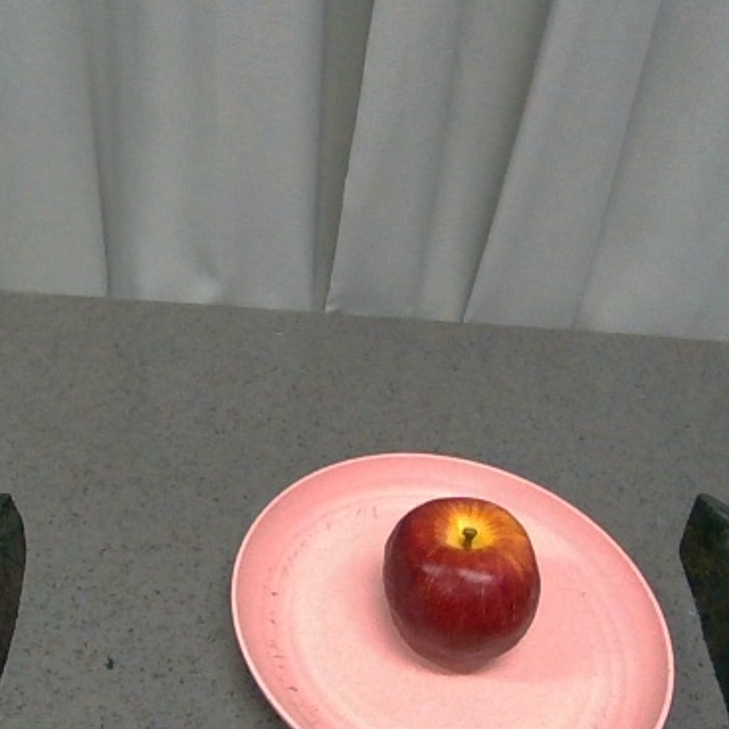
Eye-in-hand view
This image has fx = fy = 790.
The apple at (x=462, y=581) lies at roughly 36.7 cm from the camera.
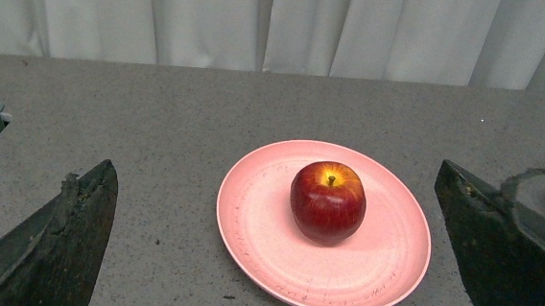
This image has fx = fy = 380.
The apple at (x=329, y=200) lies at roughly 36.7 cm from the camera.
